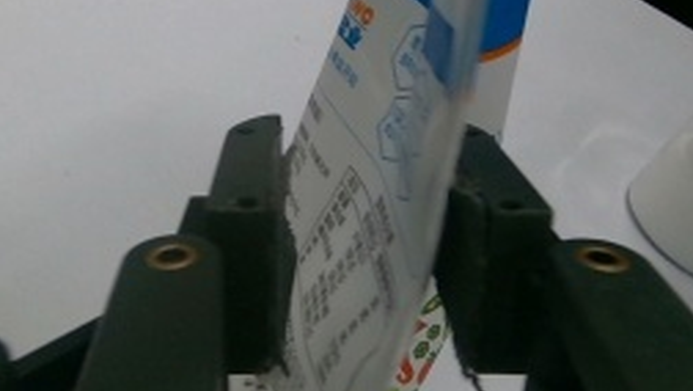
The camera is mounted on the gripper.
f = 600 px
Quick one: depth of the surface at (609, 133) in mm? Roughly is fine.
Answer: 377 millimeters
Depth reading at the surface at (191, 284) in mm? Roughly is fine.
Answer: 70 millimeters
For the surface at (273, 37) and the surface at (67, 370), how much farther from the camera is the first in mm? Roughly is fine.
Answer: 272 millimeters
